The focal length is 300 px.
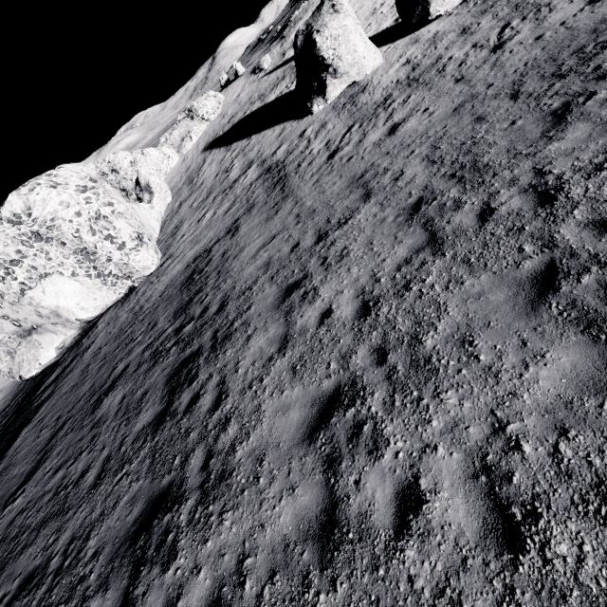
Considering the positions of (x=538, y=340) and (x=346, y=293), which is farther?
(x=346, y=293)

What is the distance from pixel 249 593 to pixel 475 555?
3014 mm

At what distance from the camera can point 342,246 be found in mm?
8875

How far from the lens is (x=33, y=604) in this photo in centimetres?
629

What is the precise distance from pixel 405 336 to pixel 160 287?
14545 millimetres

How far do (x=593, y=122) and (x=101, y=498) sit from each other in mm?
14234

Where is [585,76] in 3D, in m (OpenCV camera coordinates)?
(7.49, -6.03, 8.05)

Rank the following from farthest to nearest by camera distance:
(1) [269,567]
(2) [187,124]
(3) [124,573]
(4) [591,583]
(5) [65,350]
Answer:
(2) [187,124]
(5) [65,350]
(3) [124,573]
(1) [269,567]
(4) [591,583]

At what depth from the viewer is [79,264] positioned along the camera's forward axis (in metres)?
16.6

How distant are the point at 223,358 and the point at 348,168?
30.4 feet

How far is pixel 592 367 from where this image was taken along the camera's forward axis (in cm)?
374

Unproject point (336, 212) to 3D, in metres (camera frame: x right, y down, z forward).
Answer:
(1.14, -3.15, 10.57)

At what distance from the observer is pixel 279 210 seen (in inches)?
546

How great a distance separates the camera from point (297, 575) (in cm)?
398

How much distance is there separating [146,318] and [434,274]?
1322 cm

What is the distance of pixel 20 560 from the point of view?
7.58 metres

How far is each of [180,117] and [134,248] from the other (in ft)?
88.0

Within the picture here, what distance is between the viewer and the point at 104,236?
55.1ft

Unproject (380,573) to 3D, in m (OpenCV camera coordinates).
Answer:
(0.90, 3.14, 3.54)

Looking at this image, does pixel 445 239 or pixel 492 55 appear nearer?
pixel 445 239

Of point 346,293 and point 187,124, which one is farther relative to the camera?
point 187,124

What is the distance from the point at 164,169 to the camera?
33938mm

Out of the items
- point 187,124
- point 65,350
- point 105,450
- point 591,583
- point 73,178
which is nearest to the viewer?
point 591,583
